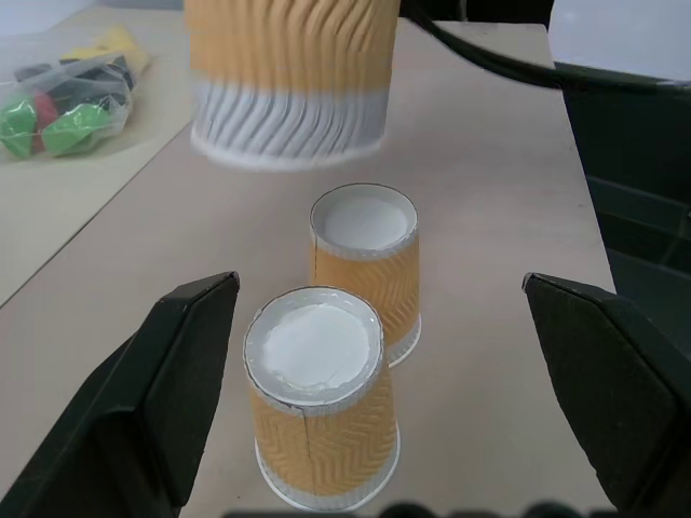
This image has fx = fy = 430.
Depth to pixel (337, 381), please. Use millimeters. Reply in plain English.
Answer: From where the picture was taken, pixel (337, 381) is about 143 millimeters away.
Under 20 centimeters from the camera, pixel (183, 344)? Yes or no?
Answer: yes
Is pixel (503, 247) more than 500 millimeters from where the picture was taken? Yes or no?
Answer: no
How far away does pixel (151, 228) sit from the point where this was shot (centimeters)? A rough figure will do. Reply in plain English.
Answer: The z-distance from the camera to pixel (151, 228) is 33 centimeters.
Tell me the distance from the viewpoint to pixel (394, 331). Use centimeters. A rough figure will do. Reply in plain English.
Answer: Along the camera's viewing axis, pixel (394, 331) is 22 centimeters out.
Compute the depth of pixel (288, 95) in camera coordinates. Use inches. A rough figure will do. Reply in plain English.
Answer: From the viewpoint of this photo, pixel (288, 95) is 4 inches away.
